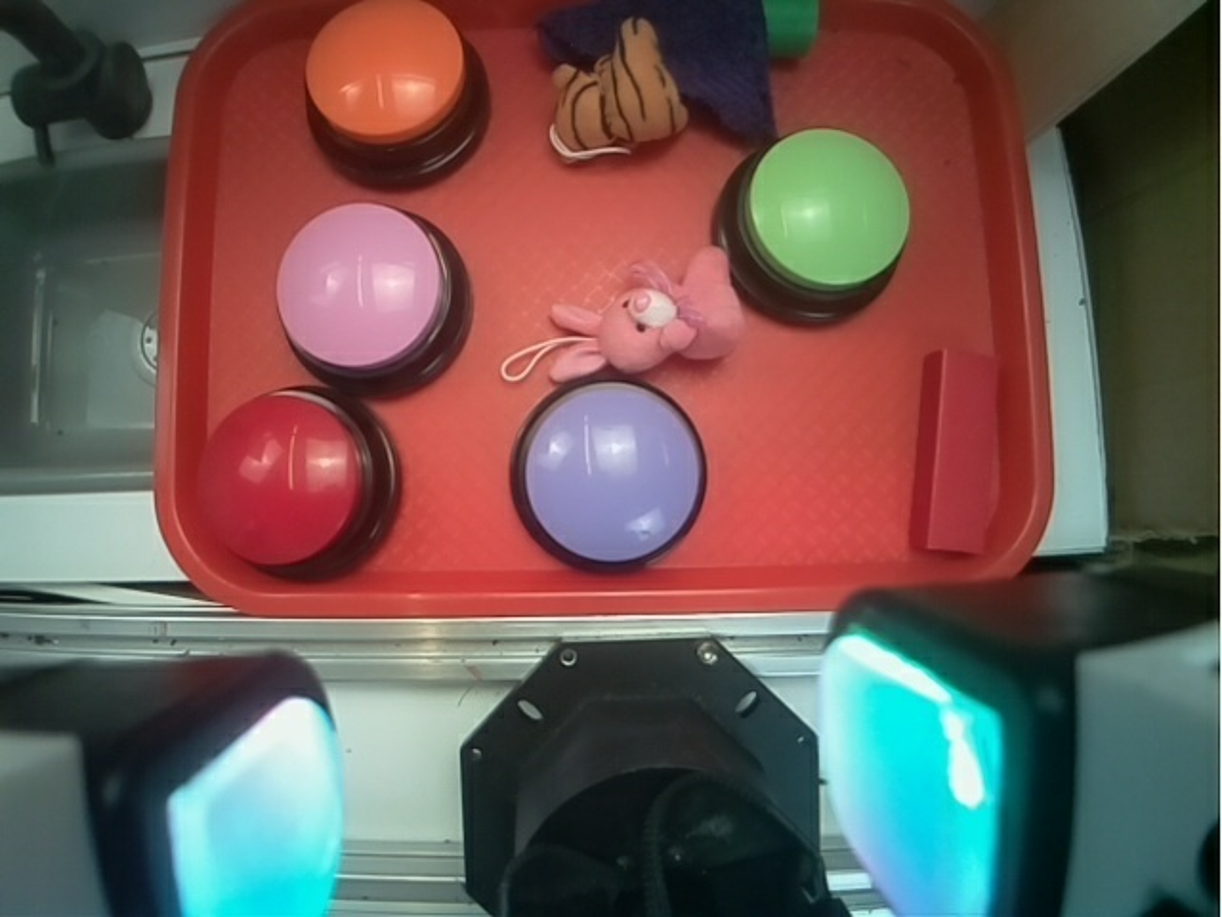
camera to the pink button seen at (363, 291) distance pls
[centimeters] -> 26.3 cm
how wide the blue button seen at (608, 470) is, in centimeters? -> 8.2 cm
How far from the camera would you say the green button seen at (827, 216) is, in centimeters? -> 26.0 cm
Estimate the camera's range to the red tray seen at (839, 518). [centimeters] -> 29.2 cm
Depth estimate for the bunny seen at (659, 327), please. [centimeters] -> 26.1 cm
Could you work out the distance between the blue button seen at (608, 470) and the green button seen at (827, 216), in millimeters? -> 142 mm
